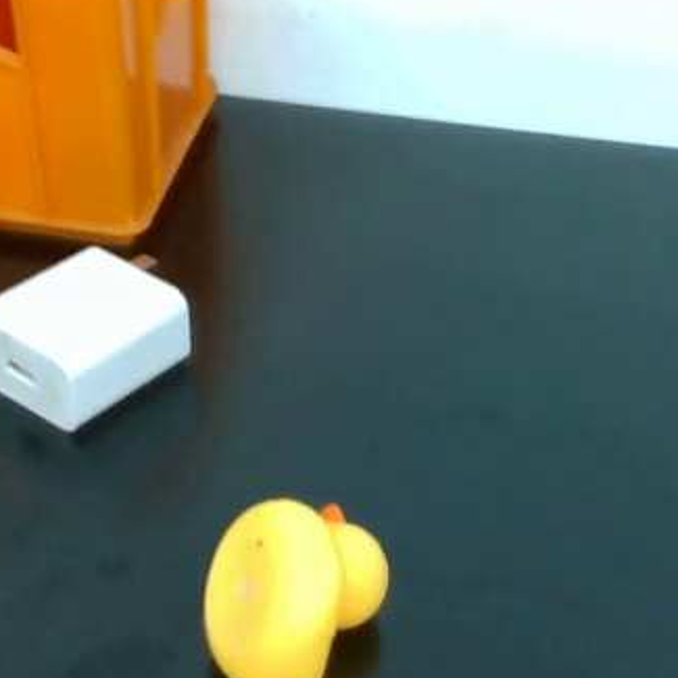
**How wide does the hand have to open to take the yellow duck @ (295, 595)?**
2.1 in

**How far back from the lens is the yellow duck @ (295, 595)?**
12.9 in

